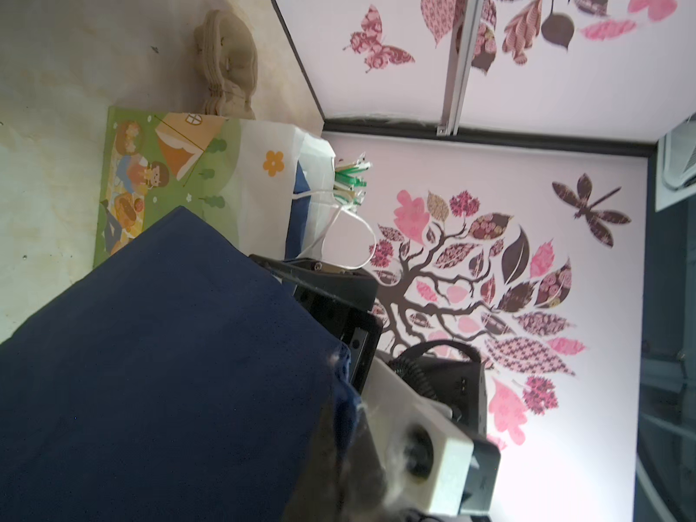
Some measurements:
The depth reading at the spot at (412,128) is 0.961 metres.
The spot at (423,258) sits 0.892 metres from the camera.
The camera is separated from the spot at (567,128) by 0.822 metres.
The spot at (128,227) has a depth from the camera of 0.349 metres.
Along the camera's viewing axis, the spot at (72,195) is 0.330 metres out.
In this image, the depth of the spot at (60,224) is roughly 0.324 metres.
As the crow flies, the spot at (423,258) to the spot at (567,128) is 0.516 metres.
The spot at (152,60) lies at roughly 0.386 metres from the camera.
